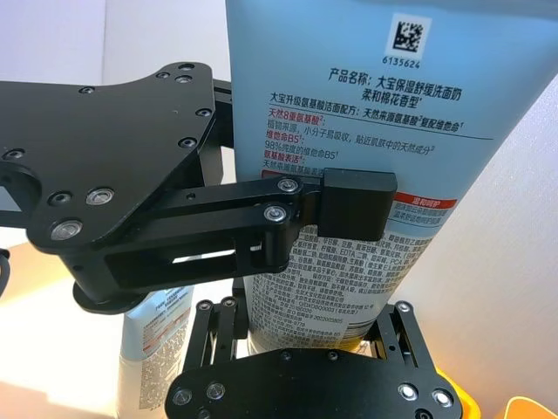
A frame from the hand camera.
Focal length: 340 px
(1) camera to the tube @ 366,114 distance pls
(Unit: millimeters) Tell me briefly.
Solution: The range from the camera to the tube @ 366,114 is 71 mm.
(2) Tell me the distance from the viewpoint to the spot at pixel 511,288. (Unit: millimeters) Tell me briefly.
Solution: The depth of the spot at pixel 511,288 is 314 mm.
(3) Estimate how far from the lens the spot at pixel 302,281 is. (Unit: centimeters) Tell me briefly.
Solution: Relative to the camera, the spot at pixel 302,281 sits at a depth of 10.6 cm.
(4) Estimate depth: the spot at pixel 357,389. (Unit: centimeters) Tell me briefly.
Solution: From where the picture was taken, the spot at pixel 357,389 is about 10.9 cm away.
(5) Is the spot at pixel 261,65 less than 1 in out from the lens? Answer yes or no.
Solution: no
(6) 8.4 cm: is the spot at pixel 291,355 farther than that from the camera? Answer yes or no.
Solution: yes
